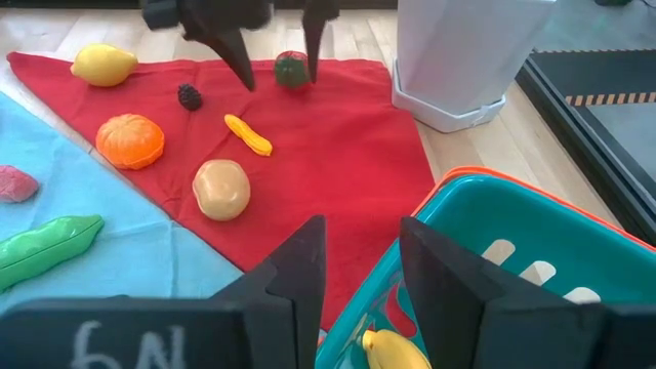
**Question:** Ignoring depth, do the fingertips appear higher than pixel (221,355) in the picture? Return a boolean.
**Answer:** True

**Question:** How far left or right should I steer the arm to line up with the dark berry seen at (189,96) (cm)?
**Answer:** Left by 15.3 centimeters

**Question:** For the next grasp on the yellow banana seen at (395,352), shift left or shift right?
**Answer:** Right

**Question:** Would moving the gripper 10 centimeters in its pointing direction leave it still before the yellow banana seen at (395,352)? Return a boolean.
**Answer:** False

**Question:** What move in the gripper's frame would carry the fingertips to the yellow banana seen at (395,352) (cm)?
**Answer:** Right by 3.0 centimeters, down by 10.7 centimeters, forward by 5.3 centimeters

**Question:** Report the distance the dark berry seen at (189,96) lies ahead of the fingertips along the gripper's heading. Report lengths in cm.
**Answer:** ~25.4 centimeters

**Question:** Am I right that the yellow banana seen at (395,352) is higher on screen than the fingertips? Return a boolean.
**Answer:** False

